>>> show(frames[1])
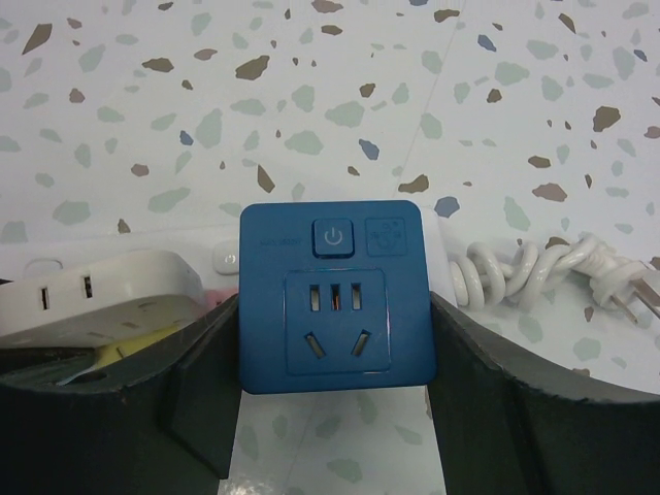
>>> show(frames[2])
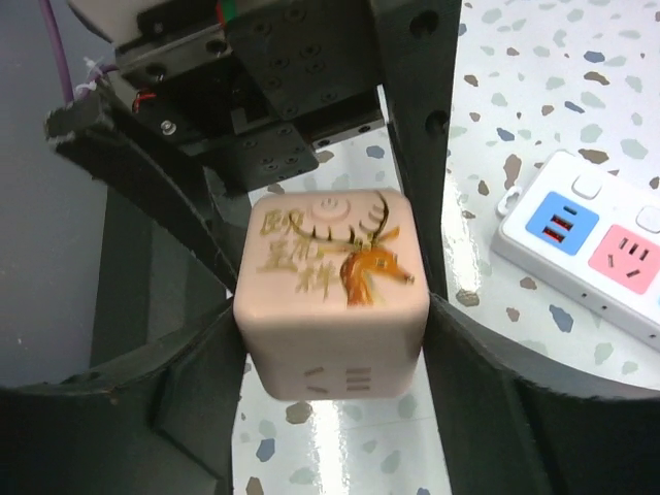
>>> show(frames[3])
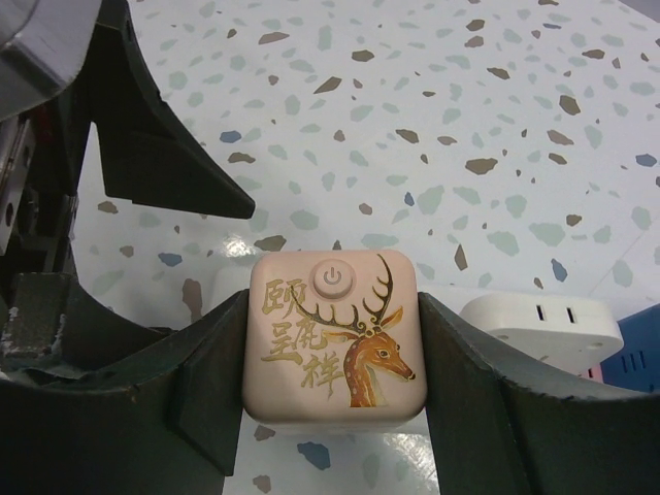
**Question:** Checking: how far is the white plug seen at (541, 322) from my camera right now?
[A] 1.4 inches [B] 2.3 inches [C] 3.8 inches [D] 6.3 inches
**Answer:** D

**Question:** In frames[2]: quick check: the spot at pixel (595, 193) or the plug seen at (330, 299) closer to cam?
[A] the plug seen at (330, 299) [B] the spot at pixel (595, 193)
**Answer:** A

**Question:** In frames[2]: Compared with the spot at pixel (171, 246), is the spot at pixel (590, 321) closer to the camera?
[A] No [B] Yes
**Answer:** B

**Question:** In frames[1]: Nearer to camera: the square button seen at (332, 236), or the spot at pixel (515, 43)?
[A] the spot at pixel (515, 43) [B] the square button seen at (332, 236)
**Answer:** B

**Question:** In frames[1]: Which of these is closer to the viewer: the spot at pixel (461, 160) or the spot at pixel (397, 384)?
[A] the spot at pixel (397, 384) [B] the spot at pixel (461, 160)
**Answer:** A

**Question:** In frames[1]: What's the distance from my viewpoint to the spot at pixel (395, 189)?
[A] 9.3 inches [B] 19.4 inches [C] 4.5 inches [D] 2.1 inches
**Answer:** A

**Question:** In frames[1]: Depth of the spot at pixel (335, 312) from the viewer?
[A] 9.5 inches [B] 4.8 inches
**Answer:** B

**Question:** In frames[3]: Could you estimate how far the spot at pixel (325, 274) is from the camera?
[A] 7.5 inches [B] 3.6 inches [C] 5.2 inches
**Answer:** C

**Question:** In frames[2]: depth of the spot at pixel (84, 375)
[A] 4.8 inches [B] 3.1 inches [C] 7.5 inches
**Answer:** B

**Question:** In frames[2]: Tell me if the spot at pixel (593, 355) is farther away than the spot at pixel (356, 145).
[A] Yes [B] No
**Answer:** B

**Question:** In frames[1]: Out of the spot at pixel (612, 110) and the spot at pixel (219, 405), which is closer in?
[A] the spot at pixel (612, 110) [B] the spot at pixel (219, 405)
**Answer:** B

